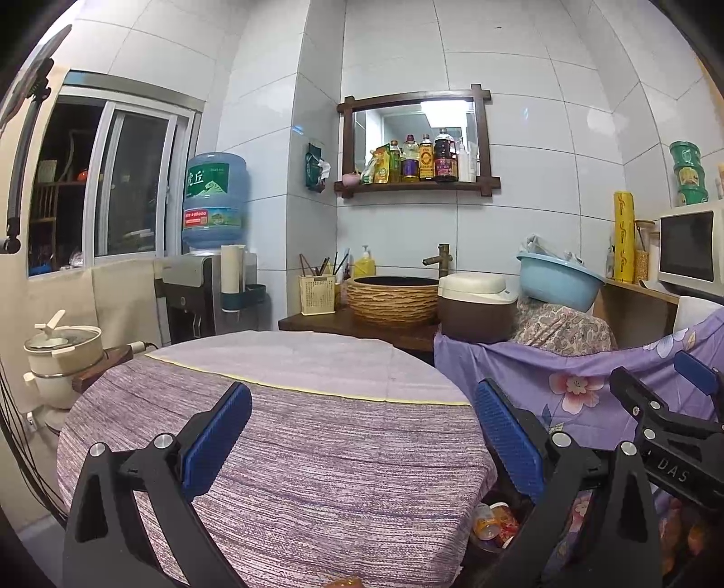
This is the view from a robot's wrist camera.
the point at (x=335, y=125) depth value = 1.22m
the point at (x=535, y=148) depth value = 0.93m
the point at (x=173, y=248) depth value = 1.03m
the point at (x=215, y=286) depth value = 0.88m
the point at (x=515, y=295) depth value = 0.77m
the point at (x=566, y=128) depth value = 0.84m
